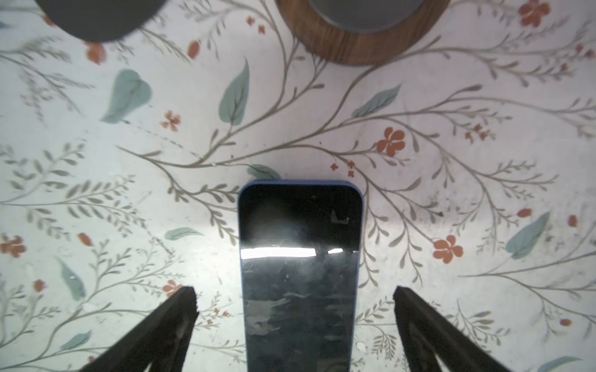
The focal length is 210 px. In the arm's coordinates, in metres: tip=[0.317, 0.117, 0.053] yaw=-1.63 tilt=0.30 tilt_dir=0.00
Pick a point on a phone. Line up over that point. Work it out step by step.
Phone: pixel (300, 273)
Where the gripper would land: (297, 263)
Gap right in the image ≈ 0.002 m
Gap up in the image ≈ -0.007 m
Image right, in the arm's axes = (cos(yaw), sin(yaw)) = (cos(-1.63), sin(-1.63)) = (-0.059, -0.998)
Image up, in the arm's axes = (-sin(yaw), cos(yaw)) = (0.998, -0.059)
Move = gap right * image right + gap up * image up = 0.002 * (-0.059, -0.998) + (-0.007) * (0.998, -0.059) = (-0.007, -0.002) m
Target = tip + move = (0.317, 0.117) + (-0.007, -0.002) = (0.310, 0.115) m
Length of the move = sqrt((-0.007)^2 + (-0.002)^2) = 0.007 m
Lined up before the move (within 0.02 m)? 0.007 < 0.02, so yes
